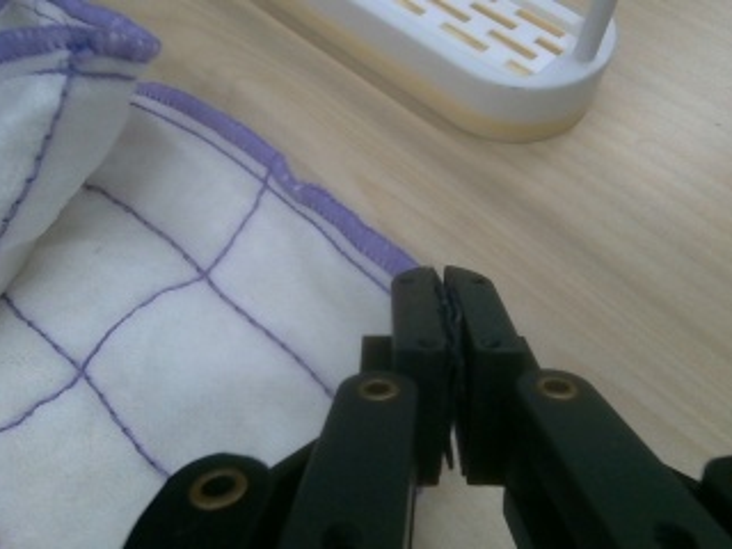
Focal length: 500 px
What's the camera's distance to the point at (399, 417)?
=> ~2.5 in
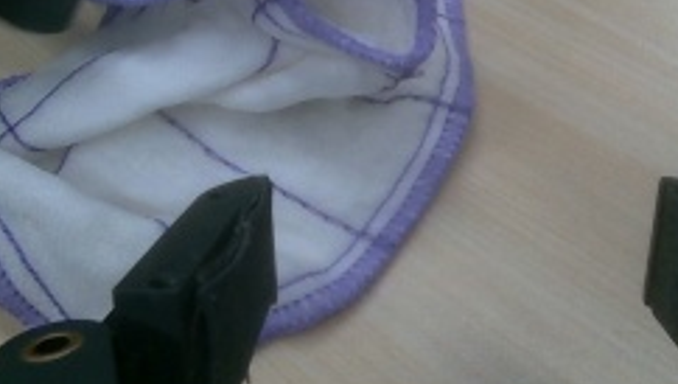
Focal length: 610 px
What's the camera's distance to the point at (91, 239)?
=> ~6.4 in
